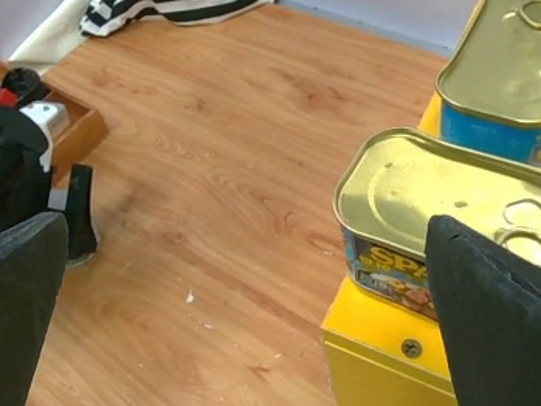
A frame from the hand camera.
Which vertical line of a 3x3 composition grid lies farther from the Spam tin @ (x=507, y=86): right or left? left
If the left half of the photo were blacked out, could you still see the Spam tin @ (x=507, y=86)? yes
